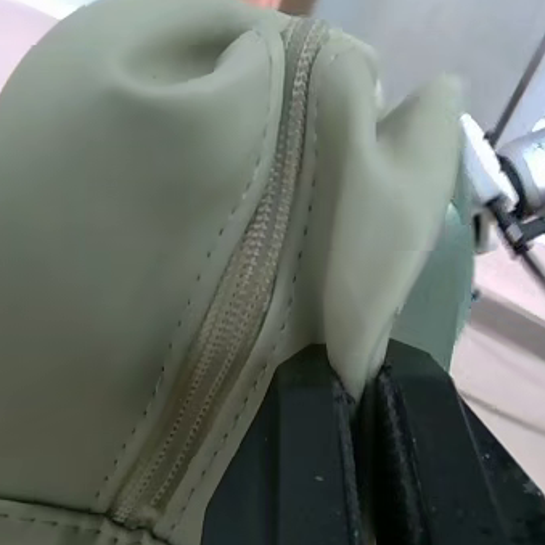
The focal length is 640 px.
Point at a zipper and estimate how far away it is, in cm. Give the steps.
Position in the image: (229, 335)
Opposite edges: (148, 522), (327, 30)
Apparent span = √((327 − 148)² + (522 − 30)²) = 524 px
Real span ≈ 8.6 cm
Depth = focal length × real span ÷ apparent span = 640 × 8.6 ÷ 524 = 10.5 cm
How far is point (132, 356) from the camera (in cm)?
9.8
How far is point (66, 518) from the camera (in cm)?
10.4
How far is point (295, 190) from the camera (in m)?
0.10
